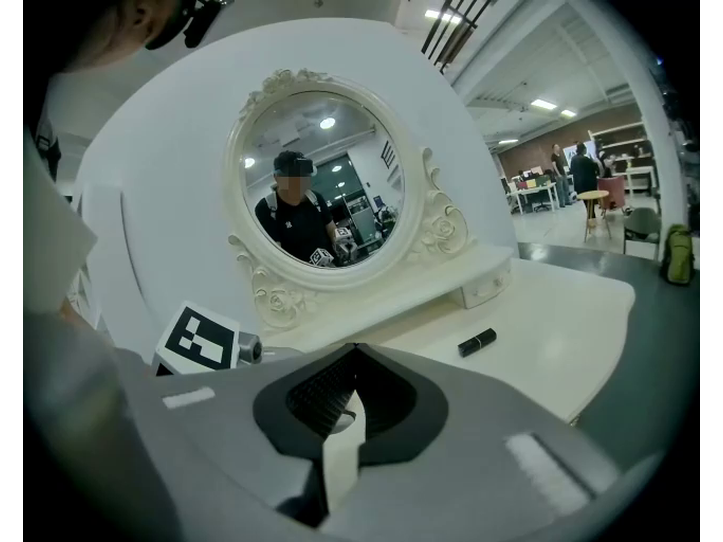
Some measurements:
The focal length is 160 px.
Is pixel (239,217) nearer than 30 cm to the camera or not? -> no
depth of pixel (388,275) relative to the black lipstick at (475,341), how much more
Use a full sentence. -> The camera's distance to pixel (388,275) is greater than its distance to the black lipstick at (475,341) by 18.8 cm.
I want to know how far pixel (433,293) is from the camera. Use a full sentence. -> The z-distance from the camera to pixel (433,293) is 32.0 cm.
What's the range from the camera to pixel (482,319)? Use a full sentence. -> In camera coordinates, pixel (482,319) has a depth of 28.8 cm.
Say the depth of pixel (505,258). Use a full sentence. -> Pixel (505,258) lies at roughly 30.5 cm from the camera.
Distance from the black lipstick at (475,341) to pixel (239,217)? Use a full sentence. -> Between pixel (239,217) and the black lipstick at (475,341), the distance is 60.2 cm.
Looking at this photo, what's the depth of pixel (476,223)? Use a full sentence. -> Pixel (476,223) has a depth from the camera of 45.2 cm.
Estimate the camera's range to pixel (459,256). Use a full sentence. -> From the viewpoint of this photo, pixel (459,256) is 42.6 cm away.
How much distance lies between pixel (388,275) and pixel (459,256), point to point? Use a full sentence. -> The distance of pixel (388,275) from pixel (459,256) is about 22.3 cm.
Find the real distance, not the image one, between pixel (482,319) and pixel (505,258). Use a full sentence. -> The actual distance between pixel (482,319) and pixel (505,258) is close to 15.8 cm.
